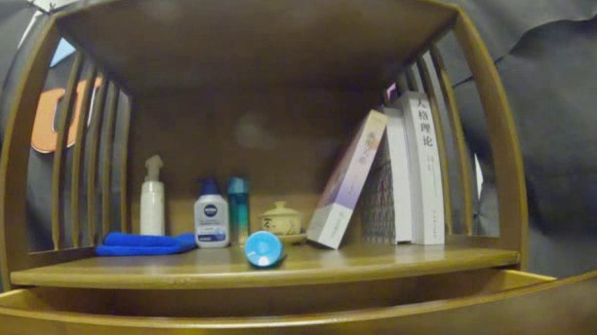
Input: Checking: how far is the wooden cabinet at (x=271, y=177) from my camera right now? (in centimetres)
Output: Depth: 59.9 cm.
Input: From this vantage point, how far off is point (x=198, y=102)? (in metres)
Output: About 0.614 m from the camera.
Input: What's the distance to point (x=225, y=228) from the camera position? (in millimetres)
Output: Point (x=225, y=228) sits about 528 mm away.
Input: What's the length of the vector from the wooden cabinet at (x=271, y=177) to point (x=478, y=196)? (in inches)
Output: Straight line: 29.7 in.
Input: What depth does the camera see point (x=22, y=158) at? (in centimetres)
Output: Point (x=22, y=158) sits about 23.3 cm away.
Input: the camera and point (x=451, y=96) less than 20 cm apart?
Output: no
